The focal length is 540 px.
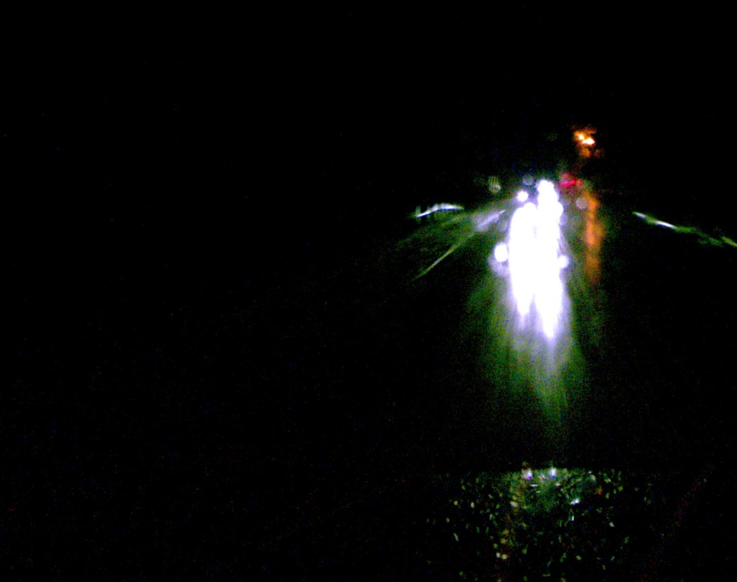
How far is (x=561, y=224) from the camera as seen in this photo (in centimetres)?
2046

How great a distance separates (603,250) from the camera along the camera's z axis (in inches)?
486

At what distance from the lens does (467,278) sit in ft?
33.1

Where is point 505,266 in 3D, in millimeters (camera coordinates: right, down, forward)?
(2737, -414, 11068)

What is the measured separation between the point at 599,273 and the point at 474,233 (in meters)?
8.64

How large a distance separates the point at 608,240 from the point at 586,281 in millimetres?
6656

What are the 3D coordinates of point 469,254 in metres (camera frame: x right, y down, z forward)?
(2.36, -0.81, 13.23)

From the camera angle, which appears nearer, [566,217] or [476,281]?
[476,281]

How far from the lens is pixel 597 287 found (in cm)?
830

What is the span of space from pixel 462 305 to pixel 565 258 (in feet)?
15.7

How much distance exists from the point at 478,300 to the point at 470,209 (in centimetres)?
2632

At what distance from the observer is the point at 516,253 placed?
42.5ft

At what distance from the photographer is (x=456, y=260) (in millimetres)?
12330

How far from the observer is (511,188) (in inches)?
2517

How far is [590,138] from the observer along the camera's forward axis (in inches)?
2404

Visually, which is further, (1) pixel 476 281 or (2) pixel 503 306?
(1) pixel 476 281

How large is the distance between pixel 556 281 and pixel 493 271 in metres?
1.75

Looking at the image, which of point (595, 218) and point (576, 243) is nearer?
point (576, 243)

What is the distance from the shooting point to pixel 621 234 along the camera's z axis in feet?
51.3

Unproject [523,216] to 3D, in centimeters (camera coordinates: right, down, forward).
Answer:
(720, -335, 2533)

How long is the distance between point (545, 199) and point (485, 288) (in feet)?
94.0

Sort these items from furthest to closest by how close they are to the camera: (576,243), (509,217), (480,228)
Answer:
(509,217), (480,228), (576,243)

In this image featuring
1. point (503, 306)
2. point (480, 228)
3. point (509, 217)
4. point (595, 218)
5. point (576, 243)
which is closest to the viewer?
point (503, 306)
